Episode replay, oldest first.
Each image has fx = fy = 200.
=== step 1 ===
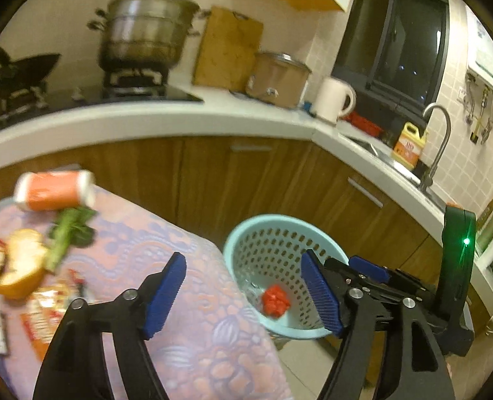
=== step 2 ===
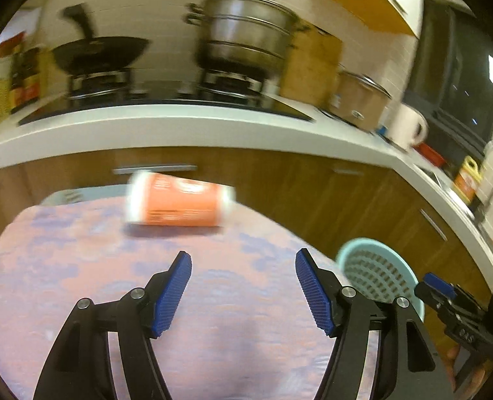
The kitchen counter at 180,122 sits 0.28 m from the camera.
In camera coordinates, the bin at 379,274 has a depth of 0.42 m.
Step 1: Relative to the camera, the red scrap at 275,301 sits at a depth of 0.48 m.
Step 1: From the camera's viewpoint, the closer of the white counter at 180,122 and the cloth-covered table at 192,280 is the cloth-covered table.
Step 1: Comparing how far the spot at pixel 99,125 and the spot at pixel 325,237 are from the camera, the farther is the spot at pixel 325,237.
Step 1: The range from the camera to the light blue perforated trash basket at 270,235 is 0.45 m.
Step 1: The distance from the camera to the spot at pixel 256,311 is 0.24 m.
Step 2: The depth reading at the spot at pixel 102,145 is 0.25 m.
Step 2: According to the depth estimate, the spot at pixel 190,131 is 0.29 m from the camera.
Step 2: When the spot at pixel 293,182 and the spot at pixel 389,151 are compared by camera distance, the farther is the spot at pixel 389,151.
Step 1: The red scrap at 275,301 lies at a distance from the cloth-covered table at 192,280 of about 0.36 m.
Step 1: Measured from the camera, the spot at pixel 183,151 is 0.42 m away.
